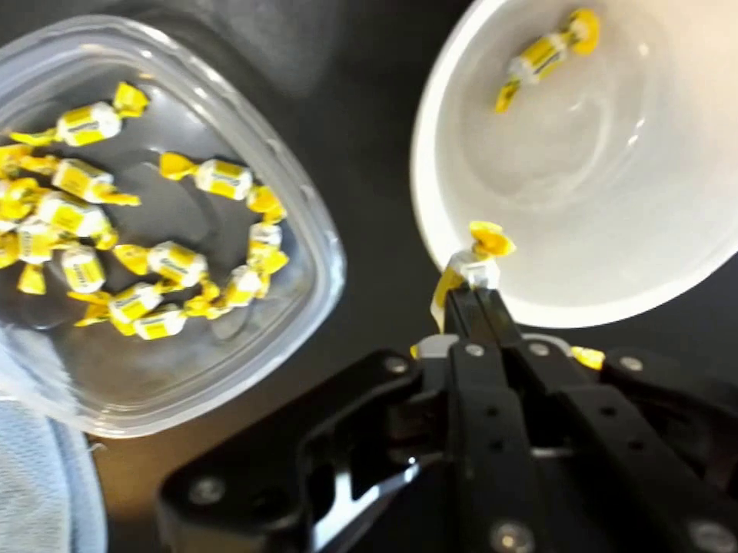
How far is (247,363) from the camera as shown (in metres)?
0.32

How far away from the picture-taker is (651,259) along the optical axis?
264mm

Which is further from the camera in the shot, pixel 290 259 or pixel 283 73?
pixel 290 259

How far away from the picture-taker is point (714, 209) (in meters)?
0.25

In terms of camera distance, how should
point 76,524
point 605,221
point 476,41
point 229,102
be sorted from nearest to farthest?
1. point 476,41
2. point 229,102
3. point 605,221
4. point 76,524

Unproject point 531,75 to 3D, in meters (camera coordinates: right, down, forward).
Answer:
(0.075, -0.092, 0.258)

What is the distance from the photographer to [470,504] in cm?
7.4

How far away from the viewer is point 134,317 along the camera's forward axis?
0.30 m

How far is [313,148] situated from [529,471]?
0.760 feet

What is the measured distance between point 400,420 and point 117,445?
307 mm

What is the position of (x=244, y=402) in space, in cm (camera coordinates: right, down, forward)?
(-7.9, 8.0, 35.9)

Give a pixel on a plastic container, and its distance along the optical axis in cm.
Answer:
(315, 253), 30.3 cm

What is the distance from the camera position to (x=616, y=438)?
0.09 m

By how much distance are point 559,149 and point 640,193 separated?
46 mm

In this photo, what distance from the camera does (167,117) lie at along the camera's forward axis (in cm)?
27.0

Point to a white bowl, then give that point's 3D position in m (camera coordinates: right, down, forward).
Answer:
(619, 253), at (0.123, -0.011, 0.275)

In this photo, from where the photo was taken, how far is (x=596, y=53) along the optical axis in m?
0.27

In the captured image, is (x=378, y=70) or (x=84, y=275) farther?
(x=84, y=275)

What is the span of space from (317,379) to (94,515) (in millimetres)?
184

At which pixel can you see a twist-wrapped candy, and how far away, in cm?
(475,270), 17.3 cm
